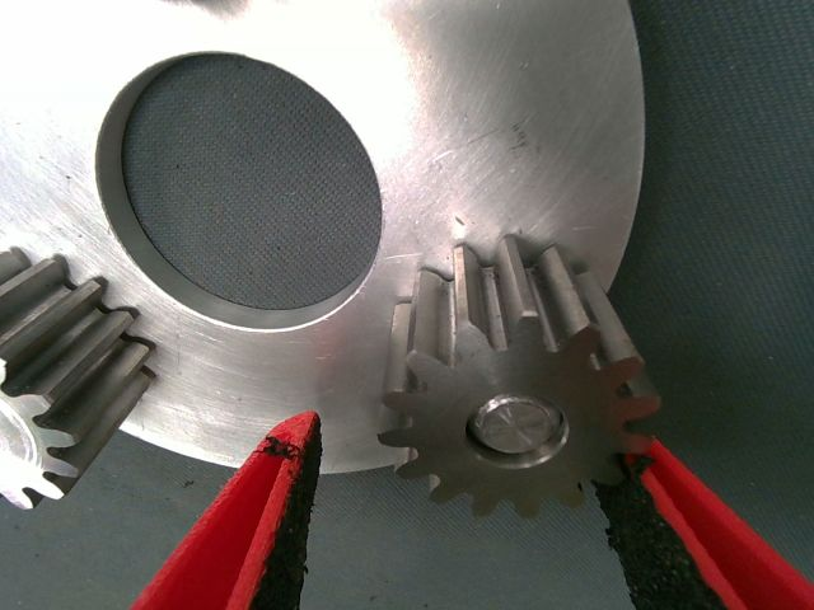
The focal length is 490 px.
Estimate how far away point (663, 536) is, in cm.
6.9
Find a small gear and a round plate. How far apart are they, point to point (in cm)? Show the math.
Small gear: at (515, 386), depth ≈ 7.2 cm
Round plate: at (496, 113), depth ≈ 7.9 cm
Gap across the image ≈ 4.3 cm
Depth gap = 7.9 - 7.2 = 0.7 cm
Distance = sqrt(gap across the image^2 + depth gap^2) = sqrt(4.3^2 + 0.7^2) = 4.4 cm
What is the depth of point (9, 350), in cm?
8.4
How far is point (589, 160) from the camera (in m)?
0.082
